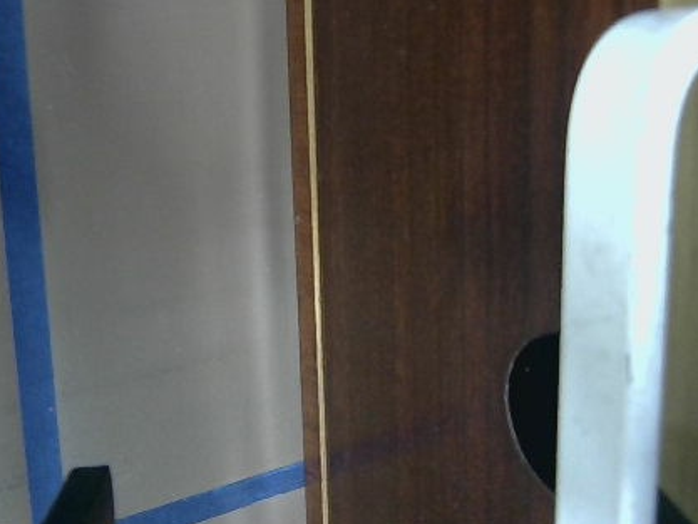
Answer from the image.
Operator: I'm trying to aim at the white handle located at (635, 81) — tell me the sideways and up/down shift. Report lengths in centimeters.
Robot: 4 cm right, then 8 cm up
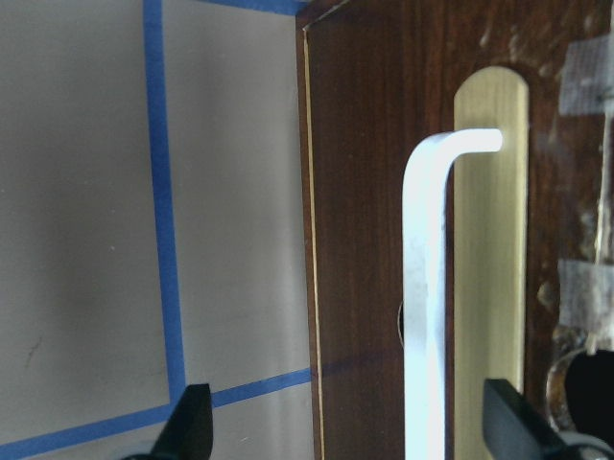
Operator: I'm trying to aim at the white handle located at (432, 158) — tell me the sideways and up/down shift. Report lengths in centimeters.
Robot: 3 cm right, then 8 cm up
